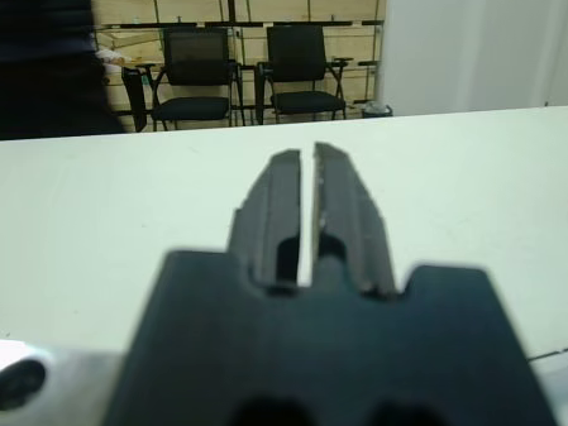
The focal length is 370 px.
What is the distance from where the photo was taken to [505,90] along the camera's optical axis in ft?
8.606

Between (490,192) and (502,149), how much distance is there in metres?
0.158

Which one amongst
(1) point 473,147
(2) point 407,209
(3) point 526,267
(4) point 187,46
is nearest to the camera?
(3) point 526,267

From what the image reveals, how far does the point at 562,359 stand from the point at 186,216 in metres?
0.294

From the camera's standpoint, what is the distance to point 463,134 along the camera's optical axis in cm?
56.3

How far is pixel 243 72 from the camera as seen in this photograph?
258.4cm

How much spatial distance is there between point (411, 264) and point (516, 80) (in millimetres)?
2998

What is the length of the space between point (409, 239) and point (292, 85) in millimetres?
2469

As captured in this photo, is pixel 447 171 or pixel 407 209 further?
pixel 447 171

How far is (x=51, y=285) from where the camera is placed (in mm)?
272

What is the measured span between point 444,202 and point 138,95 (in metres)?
2.291

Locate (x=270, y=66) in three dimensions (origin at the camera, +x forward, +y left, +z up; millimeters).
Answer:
(2425, 93, 975)

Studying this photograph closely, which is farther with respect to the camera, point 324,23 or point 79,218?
point 324,23

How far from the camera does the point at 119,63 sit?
2.585 meters

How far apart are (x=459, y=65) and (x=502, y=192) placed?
260.8 centimetres

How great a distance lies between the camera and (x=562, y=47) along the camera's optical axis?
8.199 feet

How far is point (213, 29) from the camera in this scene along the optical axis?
2327mm

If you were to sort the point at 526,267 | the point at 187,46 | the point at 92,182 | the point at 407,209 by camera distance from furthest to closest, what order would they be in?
the point at 187,46 → the point at 92,182 → the point at 407,209 → the point at 526,267

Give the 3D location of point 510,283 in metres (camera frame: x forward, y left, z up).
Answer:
(0.252, -0.155, -0.049)

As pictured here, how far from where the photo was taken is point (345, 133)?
57.8 cm

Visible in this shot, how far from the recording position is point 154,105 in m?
2.380

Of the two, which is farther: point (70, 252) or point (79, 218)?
point (79, 218)

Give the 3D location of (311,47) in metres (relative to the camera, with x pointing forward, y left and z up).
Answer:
(2.429, -0.186, 1.111)
